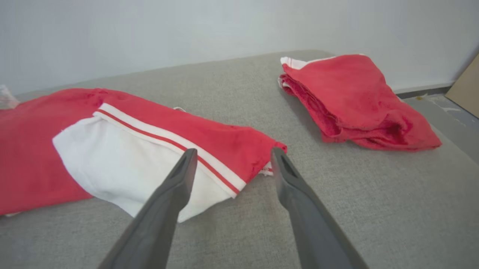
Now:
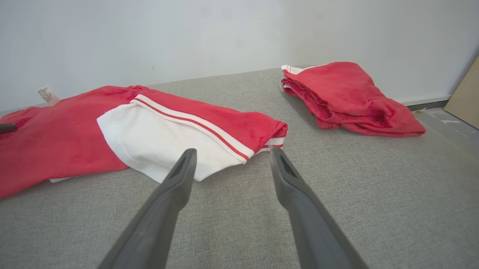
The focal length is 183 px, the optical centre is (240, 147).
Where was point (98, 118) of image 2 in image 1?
[54, 139]
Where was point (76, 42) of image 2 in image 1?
[41, 22]
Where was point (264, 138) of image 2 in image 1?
[257, 165]
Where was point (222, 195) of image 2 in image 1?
[208, 233]
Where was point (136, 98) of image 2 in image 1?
[100, 109]
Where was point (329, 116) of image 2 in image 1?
[337, 131]
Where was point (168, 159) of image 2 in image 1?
[141, 193]
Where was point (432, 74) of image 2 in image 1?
[438, 59]
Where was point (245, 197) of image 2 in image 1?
[235, 236]
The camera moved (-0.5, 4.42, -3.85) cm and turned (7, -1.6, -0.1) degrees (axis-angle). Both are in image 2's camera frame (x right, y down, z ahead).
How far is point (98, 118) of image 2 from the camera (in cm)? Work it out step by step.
In image 1: (54, 139)
Lens distortion: too large to triangulate
Depth by eye ≈ 20.4 cm
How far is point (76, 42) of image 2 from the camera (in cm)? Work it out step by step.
In image 1: (41, 22)
Lens distortion: too large to triangulate
Depth by eye ≈ 47.8 cm
